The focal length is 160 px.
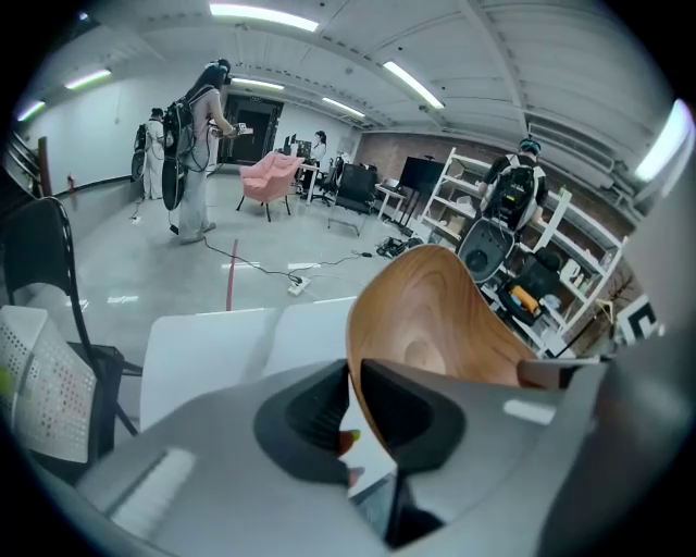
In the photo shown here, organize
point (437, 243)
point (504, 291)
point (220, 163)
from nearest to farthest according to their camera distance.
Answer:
point (504, 291) → point (437, 243) → point (220, 163)

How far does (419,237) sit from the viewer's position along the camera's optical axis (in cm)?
338.7

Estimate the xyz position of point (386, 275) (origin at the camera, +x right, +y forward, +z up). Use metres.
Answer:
(0.034, 0.167, 0.003)

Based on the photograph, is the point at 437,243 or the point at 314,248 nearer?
the point at 314,248

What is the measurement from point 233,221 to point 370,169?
136.05 inches

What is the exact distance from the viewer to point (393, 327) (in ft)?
0.54

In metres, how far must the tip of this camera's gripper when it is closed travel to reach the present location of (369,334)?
0.04

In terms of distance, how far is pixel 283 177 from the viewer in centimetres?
177.2

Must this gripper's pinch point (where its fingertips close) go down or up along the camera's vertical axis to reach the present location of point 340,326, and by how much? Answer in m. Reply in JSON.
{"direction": "down", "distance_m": 0.095}

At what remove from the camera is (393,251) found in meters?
2.20

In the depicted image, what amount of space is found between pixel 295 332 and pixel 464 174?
3883 mm

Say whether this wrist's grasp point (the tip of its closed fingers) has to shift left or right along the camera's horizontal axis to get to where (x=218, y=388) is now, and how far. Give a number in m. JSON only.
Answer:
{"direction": "left", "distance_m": 0.287}

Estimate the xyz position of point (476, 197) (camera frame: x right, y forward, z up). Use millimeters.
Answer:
(2297, 2446, 1515)

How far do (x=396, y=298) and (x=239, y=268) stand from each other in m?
1.33

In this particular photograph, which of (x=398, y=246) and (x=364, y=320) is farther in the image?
(x=398, y=246)

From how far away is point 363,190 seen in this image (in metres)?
2.35

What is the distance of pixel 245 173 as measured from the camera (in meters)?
1.68

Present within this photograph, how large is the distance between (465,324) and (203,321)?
57.1 centimetres

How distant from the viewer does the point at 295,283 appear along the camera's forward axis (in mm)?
1123

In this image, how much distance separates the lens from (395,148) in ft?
13.07

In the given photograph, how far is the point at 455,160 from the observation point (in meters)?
2.47

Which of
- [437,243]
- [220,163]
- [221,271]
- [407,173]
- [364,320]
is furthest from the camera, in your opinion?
[220,163]

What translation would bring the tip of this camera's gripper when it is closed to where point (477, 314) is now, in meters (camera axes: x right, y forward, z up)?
(0.172, 0.091, 0.001)

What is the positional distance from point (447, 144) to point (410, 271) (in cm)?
451.6

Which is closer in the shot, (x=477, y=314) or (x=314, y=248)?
(x=477, y=314)

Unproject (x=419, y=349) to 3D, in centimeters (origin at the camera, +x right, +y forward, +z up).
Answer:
(7.3, 16.8, -8.0)

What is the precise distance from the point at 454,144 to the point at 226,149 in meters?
6.72
